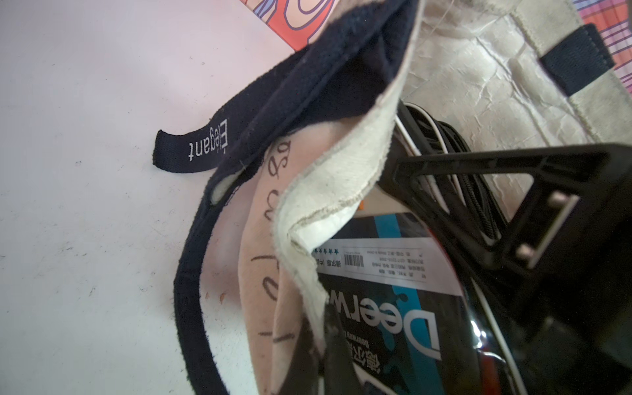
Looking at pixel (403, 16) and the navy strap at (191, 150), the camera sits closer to pixel (403, 16).
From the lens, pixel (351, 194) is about 8 cm away.
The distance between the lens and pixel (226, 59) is 31 cm.
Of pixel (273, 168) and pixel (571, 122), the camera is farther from pixel (571, 122).
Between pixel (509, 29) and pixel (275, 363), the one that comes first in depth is pixel (275, 363).
